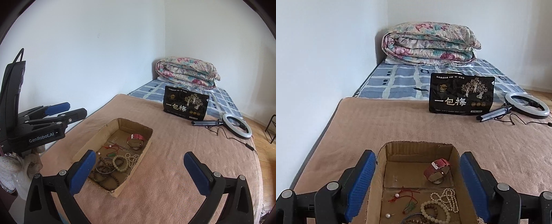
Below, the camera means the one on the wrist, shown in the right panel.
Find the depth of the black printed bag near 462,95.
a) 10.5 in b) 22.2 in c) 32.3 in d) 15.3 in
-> b
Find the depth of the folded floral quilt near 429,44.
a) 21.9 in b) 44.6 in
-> b
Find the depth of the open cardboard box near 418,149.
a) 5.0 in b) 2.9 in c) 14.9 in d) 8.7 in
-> c
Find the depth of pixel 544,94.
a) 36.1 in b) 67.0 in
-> b
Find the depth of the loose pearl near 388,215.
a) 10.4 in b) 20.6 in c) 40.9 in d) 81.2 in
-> a
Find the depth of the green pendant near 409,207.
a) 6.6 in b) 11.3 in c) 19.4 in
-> b
